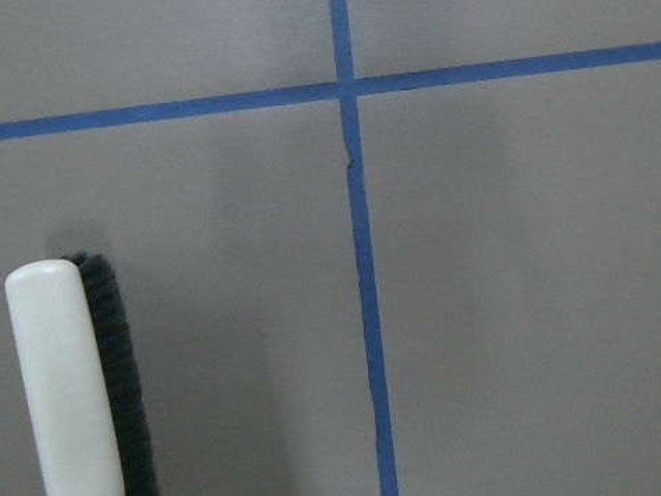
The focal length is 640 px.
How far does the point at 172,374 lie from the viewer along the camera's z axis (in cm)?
37.8

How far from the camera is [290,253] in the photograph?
0.377 metres

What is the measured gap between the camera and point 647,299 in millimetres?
363

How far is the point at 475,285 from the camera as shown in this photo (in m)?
0.369

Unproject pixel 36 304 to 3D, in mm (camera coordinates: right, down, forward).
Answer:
(-149, 29, 329)

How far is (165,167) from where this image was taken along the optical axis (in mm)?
385

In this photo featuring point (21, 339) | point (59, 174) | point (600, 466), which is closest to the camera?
point (21, 339)

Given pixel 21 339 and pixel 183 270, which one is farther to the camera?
pixel 183 270

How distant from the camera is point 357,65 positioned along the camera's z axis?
0.381 meters

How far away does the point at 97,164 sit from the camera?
387 mm

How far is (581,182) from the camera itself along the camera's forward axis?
0.369 meters

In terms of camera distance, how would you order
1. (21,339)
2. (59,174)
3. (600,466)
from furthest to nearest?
(59,174) → (600,466) → (21,339)

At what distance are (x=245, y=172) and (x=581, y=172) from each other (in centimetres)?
19.6

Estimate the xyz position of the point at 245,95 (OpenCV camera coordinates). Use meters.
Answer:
(-0.051, -0.091, 0.384)

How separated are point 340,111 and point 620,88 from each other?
0.533 feet

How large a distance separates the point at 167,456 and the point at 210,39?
0.248 meters

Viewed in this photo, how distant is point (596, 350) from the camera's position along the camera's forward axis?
0.363 m

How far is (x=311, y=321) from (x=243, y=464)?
9.2cm

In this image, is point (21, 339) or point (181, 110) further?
point (181, 110)

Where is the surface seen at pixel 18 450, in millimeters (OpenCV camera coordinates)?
(-184, 120, 381)

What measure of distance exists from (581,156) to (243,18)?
0.704 ft

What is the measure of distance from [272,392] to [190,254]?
0.094m
